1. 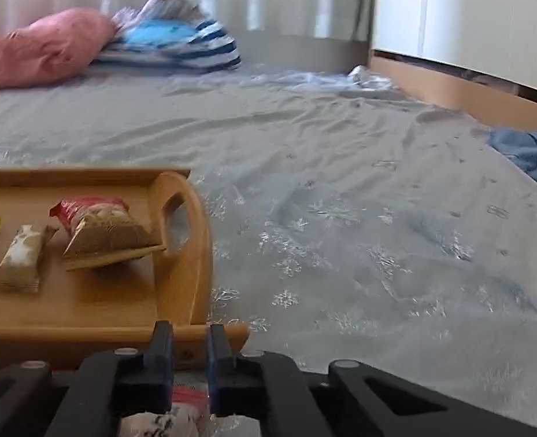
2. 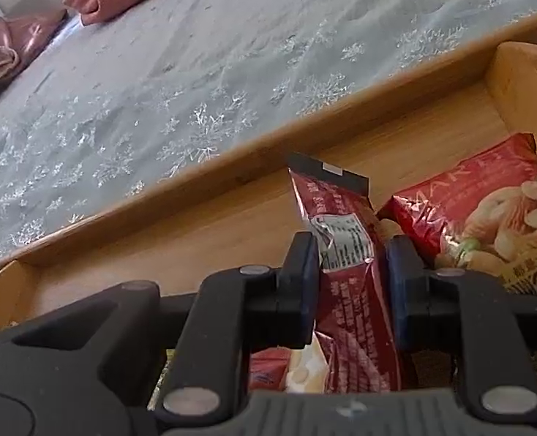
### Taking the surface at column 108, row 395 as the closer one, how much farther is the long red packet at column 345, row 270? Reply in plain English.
The offset in depth of the long red packet at column 345, row 270 relative to the surface at column 108, row 395 is 8 cm.

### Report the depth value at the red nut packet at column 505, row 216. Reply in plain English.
The camera is separated from the red nut packet at column 505, row 216 by 12 cm.

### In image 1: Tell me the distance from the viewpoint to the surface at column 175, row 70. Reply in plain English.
The range from the camera to the surface at column 175, row 70 is 125 cm.

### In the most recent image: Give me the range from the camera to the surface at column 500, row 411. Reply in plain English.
From where the picture was taken, the surface at column 500, row 411 is about 6 cm away.

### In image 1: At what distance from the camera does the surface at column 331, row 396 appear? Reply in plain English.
In camera coordinates, the surface at column 331, row 396 has a depth of 9 cm.

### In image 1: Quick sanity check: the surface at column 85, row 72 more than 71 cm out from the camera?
yes

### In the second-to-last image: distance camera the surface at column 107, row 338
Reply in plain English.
Looking through the camera, the surface at column 107, row 338 is about 19 cm away.

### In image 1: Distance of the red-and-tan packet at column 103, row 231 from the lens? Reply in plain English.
The camera is separated from the red-and-tan packet at column 103, row 231 by 25 cm.

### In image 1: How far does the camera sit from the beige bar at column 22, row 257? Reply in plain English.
The distance between the lens and the beige bar at column 22, row 257 is 24 cm.

